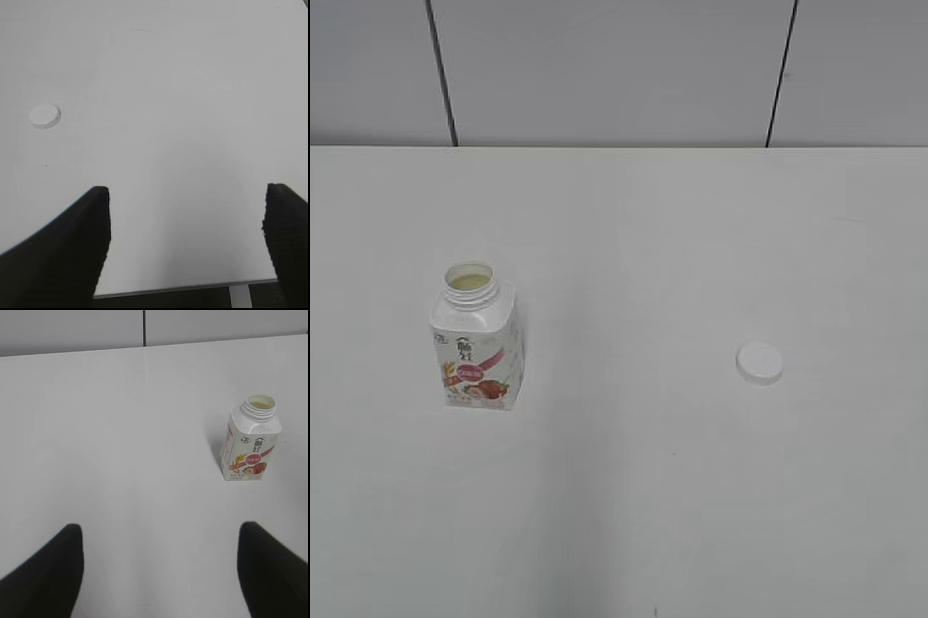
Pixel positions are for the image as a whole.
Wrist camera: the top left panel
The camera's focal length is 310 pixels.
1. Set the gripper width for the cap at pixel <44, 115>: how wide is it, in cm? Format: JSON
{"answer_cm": 4.3}
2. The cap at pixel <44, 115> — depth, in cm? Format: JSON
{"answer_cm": 44.9}
